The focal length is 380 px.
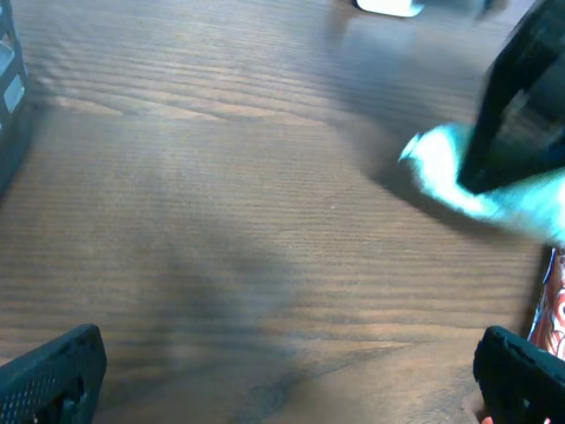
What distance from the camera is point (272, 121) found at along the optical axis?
0.31m

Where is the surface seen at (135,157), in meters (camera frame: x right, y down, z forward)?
(-0.099, -0.037, 0.261)

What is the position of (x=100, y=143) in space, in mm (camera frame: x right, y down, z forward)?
(-124, -47, 262)

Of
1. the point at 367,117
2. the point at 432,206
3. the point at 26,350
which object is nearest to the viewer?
the point at 26,350

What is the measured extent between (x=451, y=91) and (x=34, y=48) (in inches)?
14.92

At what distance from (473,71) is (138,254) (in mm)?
399

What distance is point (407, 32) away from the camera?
1.453 ft

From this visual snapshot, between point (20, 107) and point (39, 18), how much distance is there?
169 millimetres

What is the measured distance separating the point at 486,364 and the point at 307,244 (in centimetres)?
16.4

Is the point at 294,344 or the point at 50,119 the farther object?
the point at 50,119

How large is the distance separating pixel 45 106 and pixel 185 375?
0.702ft

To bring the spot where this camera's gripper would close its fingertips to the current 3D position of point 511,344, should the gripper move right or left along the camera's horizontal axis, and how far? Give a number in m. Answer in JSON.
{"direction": "right", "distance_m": 0.048}

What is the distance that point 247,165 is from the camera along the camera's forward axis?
27.6cm

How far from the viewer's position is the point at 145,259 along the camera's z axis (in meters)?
0.22

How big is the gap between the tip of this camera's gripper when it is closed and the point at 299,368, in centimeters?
11.6

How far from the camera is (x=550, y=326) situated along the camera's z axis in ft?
0.74

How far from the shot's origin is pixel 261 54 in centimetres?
36.0

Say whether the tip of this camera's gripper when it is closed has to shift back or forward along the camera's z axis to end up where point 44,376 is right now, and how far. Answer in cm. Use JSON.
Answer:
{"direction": "back", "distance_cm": 2.0}

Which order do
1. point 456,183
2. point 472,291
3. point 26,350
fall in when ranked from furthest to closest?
point 472,291
point 456,183
point 26,350

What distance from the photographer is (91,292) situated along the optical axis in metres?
0.20

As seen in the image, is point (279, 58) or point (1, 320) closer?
point (1, 320)

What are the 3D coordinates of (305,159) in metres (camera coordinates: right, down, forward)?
(0.017, -0.040, 0.291)

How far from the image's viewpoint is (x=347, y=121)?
326 millimetres

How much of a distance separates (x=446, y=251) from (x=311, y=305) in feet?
0.36

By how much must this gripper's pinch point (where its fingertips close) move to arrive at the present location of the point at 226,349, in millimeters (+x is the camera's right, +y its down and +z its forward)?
(-29, 38, 104)

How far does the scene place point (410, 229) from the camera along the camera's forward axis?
0.27m

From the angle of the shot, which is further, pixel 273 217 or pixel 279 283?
pixel 273 217
